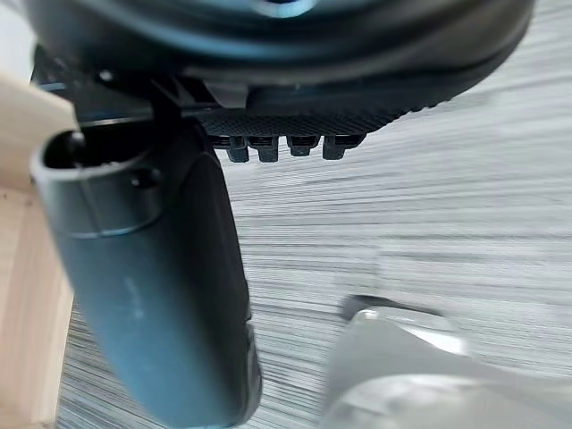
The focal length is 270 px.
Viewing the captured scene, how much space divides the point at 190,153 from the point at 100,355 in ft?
3.56

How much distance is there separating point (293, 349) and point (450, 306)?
324mm

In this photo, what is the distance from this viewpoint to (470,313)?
1.530 ft

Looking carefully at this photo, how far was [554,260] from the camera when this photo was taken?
0.43 meters

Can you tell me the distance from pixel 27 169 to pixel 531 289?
1.28 meters

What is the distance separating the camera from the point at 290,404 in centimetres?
56.8

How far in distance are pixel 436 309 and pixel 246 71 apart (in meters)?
0.55

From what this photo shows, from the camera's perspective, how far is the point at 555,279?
1.398ft

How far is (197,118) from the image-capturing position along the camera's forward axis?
0.07 m

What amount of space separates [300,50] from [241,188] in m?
0.71

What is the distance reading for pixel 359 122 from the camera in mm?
73

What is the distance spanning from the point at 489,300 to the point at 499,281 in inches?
1.47

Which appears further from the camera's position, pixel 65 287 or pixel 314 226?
pixel 65 287

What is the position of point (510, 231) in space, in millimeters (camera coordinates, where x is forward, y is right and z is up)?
(464, 378, -26)

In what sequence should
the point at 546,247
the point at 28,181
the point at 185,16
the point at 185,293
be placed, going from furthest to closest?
the point at 28,181 > the point at 546,247 > the point at 185,293 > the point at 185,16

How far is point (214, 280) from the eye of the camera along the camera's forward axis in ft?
0.23

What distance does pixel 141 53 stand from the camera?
0.148 feet

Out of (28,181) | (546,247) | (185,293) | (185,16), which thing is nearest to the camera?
(185,16)

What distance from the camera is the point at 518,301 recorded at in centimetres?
44.1

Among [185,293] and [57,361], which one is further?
[57,361]

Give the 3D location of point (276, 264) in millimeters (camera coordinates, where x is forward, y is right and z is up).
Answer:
(645, -35, -115)

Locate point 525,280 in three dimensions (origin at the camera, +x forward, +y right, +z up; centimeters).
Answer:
(44.2, 38.6, -10.4)

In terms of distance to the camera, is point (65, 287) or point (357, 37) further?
point (65, 287)
